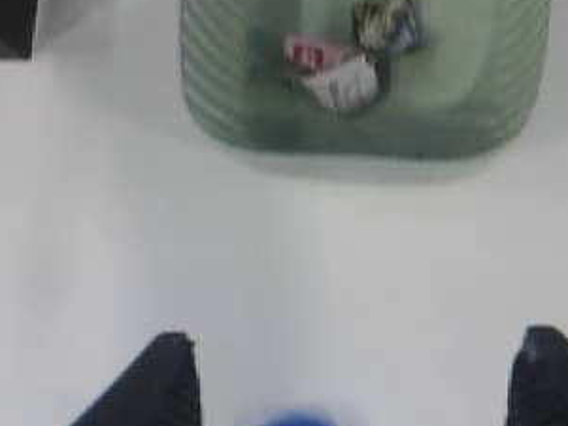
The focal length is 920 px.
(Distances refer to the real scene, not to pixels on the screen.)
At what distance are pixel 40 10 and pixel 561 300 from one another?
0.304 metres

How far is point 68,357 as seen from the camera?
0.456m

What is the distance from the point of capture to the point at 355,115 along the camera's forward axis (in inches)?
18.24

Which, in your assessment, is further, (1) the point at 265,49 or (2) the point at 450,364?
(1) the point at 265,49

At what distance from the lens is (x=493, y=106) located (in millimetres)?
442

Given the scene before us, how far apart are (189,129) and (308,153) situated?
0.062 metres

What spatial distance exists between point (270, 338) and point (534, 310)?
0.413 ft

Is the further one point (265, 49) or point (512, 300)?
point (265, 49)

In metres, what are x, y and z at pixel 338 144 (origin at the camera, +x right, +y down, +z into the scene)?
(0.027, -0.034, 0.461)

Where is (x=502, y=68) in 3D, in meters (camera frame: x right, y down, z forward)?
(0.107, -0.070, 0.442)

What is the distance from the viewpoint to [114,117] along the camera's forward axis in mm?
478

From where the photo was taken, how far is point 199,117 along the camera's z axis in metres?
0.394

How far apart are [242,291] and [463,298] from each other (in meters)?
0.106

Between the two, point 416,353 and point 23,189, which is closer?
point 416,353

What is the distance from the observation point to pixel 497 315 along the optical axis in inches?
17.14

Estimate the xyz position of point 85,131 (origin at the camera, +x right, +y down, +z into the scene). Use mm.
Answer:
(-100, -42, 478)

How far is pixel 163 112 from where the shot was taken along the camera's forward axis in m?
0.475

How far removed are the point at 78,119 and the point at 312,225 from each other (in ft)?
0.433

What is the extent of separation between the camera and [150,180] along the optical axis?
1.538ft

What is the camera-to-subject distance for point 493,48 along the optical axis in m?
0.457
